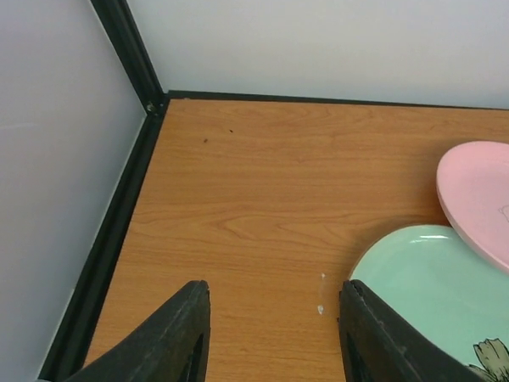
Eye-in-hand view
### To widen the gap from the mint green plate at (x=476, y=311), which vertical direction should the gripper move in the picture?
up

### Starting from the pink plate at (x=489, y=180), which way in the image do you go to reach the mint green plate at (x=476, y=311): up or down?
down

### Right or left — which way should the gripper go to back away from the mint green plate at (x=476, y=311)?
left

### State whether the fingertips appear to the right or left of the pink plate at (x=489, y=180) in the image.
left

